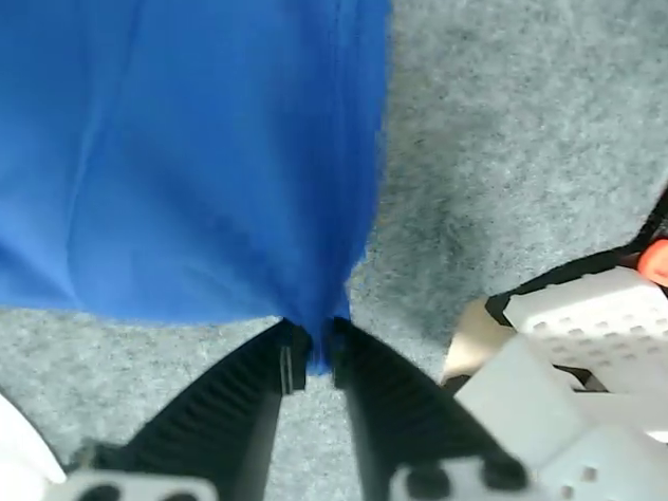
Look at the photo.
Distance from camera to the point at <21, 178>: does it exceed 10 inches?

no

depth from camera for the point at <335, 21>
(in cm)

13.3 centimeters

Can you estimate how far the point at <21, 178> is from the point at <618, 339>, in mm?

226 millimeters

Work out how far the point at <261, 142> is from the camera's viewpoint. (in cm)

14.4 centimeters

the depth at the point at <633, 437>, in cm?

13.7 centimeters

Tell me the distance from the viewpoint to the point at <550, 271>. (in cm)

19.6 centimeters

